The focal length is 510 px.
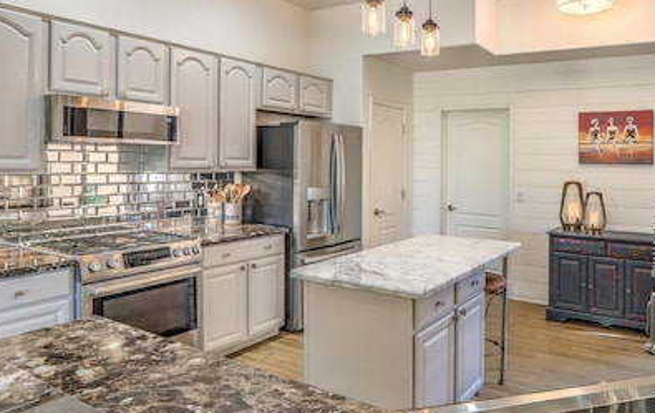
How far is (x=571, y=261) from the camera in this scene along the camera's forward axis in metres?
4.22

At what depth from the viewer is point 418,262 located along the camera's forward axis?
8.78 feet

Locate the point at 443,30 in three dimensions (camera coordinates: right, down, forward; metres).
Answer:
(0.98, -1.48, 4.06)

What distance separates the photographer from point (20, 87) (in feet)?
9.53

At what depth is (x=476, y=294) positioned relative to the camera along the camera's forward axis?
286 cm

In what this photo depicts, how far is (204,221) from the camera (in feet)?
14.1

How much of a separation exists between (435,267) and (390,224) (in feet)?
8.92

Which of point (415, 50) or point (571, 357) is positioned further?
point (415, 50)

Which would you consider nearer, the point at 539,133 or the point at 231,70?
the point at 231,70

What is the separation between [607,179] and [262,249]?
10.3 feet

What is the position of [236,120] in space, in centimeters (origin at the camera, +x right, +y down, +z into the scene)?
(-71, -69, 407)

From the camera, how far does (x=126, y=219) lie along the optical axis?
384 centimetres

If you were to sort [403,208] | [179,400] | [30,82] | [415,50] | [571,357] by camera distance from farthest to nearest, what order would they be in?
[403,208] > [415,50] > [571,357] > [30,82] > [179,400]

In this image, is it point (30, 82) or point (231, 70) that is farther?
point (231, 70)

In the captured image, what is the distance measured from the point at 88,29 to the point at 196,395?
274 centimetres

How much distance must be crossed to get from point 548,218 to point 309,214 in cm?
236

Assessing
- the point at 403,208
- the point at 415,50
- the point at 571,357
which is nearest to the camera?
the point at 571,357

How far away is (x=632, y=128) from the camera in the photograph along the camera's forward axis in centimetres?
423

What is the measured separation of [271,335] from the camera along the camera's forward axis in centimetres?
410

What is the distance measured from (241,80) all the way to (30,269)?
6.81ft

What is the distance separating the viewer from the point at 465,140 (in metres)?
5.30

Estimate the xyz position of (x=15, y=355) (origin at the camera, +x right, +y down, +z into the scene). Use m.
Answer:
(-0.74, 0.35, 1.36)

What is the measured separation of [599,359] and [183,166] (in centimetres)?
325
